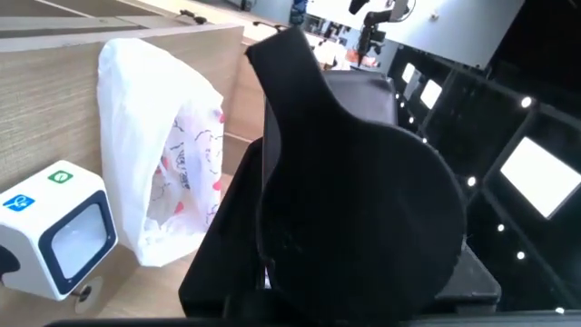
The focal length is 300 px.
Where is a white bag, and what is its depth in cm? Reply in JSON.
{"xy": [160, 101], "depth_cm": 34.5}
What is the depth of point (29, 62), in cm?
25.8
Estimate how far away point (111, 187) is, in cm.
37.6
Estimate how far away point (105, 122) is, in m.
0.359
